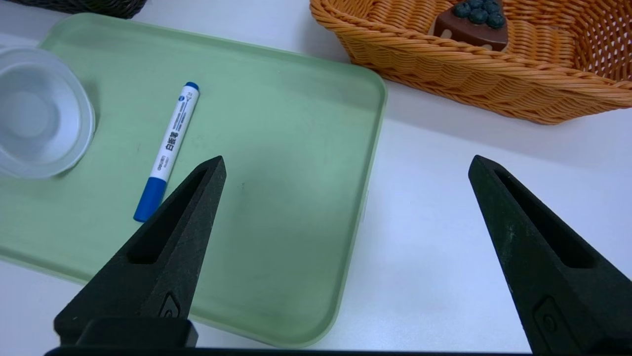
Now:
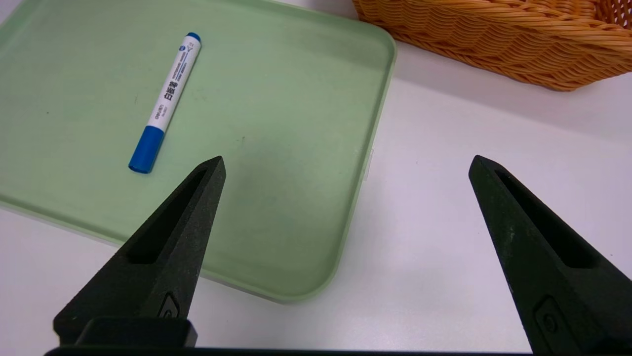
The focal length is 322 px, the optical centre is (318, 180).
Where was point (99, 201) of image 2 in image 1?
[105, 253]
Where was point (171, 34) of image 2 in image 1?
[170, 82]
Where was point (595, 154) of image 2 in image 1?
[582, 186]
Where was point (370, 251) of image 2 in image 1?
[369, 294]
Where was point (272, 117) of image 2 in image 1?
[270, 162]
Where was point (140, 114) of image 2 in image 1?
[143, 165]
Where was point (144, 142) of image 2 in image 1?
[148, 193]
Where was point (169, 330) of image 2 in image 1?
on the gripper
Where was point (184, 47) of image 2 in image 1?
[183, 97]
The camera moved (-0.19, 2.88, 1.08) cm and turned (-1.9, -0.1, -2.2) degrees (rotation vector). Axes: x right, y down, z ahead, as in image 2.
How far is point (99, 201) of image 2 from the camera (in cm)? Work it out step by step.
Same point in image 1: (105, 253)
Lens distortion: small
Without the rotation = (105, 253) rotated by (1.9, 0.1, 2.2) degrees = (105, 234)
Shift in y = 234 - 201 = 33 px
Pixels from centre = 234 - 180 = 54 px
Depth = (focal length × move down - pixels from centre × move ahead) / shift = (322 × 2.88 - 54 × 1.08) / 33 = (927.36 - 58.32) / 33 = 869.04 / 33 = 26.3 cm
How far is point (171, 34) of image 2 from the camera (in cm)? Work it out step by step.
Same point in image 1: (170, 82)
Lens distortion: small
Without the rotation = (170, 82) rotated by (1.9, 0.1, 2.2) degrees = (173, 65)
Shift in y = 65 - 34 = 31 px
Pixels from centre = 65 - 180 = -115 px
Depth = (focal length × move down - pixels from centre × move ahead) / shift = (322 × 2.88 - (-115) × 1.08) / 31 = (927.36 - (-124.2)) / 31 = 1051.56 / 31 = 33.9 cm
